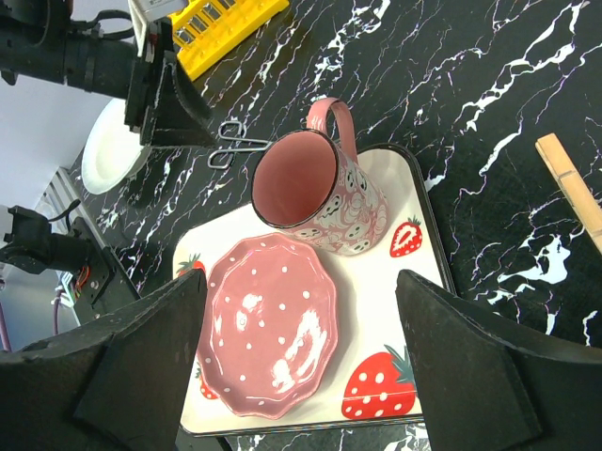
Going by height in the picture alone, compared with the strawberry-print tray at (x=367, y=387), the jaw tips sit higher.
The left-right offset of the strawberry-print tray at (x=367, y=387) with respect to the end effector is 6.0 centimetres to the right.
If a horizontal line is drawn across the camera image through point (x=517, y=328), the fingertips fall above it.
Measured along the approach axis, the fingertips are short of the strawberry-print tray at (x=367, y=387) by 2.6 centimetres.
